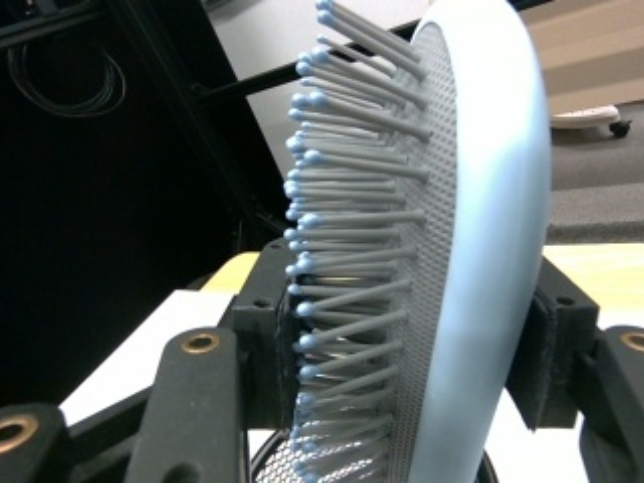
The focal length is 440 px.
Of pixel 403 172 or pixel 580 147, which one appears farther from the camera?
pixel 580 147

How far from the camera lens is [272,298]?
3.19 inches

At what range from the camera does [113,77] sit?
4.305 feet

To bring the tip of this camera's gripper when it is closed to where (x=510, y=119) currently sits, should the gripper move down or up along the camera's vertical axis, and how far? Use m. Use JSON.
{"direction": "up", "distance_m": 0.024}

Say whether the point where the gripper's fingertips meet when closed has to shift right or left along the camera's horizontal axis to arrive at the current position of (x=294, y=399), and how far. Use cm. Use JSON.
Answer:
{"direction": "left", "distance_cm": 2.3}

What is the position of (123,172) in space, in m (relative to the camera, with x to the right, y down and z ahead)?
(-0.589, -0.208, 1.350)

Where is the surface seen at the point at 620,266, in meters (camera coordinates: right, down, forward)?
(0.222, 0.019, 0.307)

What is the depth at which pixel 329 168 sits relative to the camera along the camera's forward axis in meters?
0.085

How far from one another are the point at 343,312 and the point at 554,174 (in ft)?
5.413

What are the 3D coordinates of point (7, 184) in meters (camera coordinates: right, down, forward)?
(-0.784, -0.144, 1.149)

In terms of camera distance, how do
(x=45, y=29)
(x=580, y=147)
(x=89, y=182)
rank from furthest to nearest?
(x=580, y=147) > (x=89, y=182) > (x=45, y=29)

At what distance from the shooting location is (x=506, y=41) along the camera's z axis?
0.213 feet

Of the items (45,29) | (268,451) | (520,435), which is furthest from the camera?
(45,29)

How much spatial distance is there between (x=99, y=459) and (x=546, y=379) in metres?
0.073

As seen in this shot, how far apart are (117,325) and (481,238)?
57.56 inches

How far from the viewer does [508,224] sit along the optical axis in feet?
0.205

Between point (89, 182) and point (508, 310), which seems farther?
point (89, 182)

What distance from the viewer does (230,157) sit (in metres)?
1.440

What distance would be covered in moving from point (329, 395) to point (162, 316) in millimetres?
445

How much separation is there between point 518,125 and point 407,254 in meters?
0.028

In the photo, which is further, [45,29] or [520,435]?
[45,29]

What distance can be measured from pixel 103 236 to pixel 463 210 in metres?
1.413

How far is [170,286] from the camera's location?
58.02 inches

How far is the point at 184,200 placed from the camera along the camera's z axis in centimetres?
148.7

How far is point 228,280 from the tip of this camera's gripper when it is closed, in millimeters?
430

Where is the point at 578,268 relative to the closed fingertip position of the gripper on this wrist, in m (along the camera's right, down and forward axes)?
(0.179, 0.014, 0.209)

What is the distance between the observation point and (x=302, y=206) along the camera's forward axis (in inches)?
3.47
